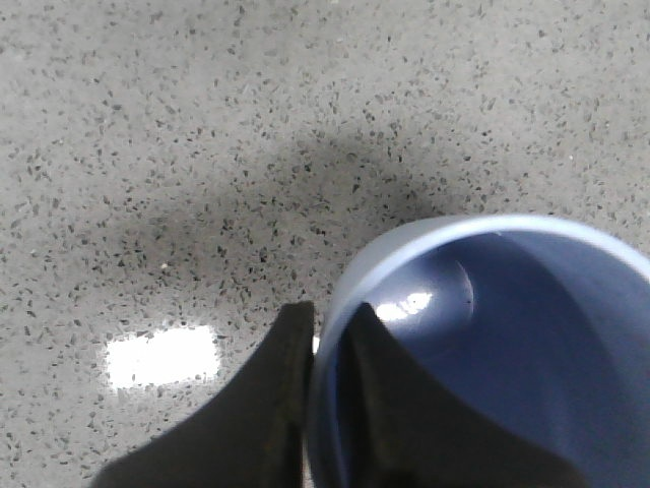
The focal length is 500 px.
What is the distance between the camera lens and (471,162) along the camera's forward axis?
0.203 m

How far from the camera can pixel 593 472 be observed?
0.125 meters

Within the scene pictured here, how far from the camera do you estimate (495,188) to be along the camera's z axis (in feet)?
0.671

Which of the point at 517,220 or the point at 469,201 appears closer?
the point at 517,220

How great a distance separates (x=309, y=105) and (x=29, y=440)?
0.160 m

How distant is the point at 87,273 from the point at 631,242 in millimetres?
219

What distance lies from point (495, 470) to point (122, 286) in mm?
157

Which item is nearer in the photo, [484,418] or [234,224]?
[484,418]

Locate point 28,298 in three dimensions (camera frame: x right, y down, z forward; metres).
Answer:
(-0.106, 0.028, 0.180)

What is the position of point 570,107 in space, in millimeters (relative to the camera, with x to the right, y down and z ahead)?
(101, -47, 208)

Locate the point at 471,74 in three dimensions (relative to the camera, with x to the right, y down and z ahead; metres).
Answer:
(0.059, -0.059, 0.202)

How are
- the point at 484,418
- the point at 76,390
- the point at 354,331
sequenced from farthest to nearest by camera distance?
the point at 76,390 > the point at 354,331 > the point at 484,418

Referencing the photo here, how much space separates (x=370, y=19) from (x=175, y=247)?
0.379 feet

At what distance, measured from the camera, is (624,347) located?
12.4 centimetres

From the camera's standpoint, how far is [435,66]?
20.0 cm

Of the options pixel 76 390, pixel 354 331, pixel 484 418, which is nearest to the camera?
pixel 484 418

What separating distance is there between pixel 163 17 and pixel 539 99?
0.152 meters

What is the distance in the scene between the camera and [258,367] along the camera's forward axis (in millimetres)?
88

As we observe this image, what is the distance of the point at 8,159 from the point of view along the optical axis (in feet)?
0.585

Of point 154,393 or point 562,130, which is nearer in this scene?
point 154,393

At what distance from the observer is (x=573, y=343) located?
0.141 m

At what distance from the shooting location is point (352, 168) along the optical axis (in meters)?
0.196

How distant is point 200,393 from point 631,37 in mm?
228
